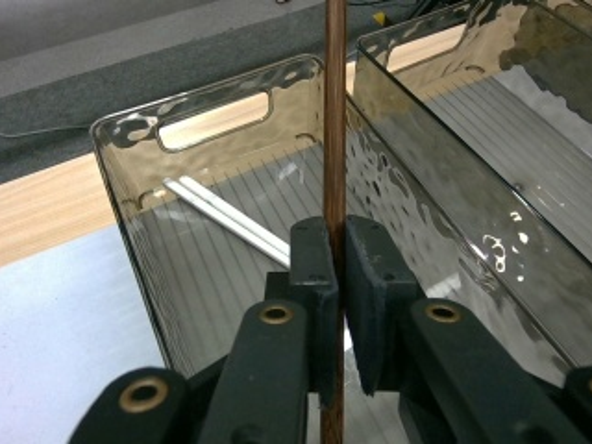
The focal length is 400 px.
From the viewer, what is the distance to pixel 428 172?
0.888 feet

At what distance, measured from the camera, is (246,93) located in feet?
0.89

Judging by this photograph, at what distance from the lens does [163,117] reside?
25.8cm

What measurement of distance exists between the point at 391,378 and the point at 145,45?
64.20 inches

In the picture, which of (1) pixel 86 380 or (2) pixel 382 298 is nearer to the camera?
(2) pixel 382 298

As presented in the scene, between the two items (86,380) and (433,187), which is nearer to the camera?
(86,380)

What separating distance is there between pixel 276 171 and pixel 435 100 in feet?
0.53

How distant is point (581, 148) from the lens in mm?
323

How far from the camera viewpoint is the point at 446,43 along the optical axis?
1.090 feet

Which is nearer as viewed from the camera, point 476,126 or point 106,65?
point 476,126

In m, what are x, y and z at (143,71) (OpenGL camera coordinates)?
(-0.530, 0.525, -1.398)

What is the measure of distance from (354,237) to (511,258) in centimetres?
18.2

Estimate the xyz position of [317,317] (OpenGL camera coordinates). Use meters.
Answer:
(0.004, -0.018, -0.078)

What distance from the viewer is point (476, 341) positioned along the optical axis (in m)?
0.06

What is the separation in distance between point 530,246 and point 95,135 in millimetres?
259

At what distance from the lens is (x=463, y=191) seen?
24.7 centimetres

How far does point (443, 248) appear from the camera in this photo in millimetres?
221
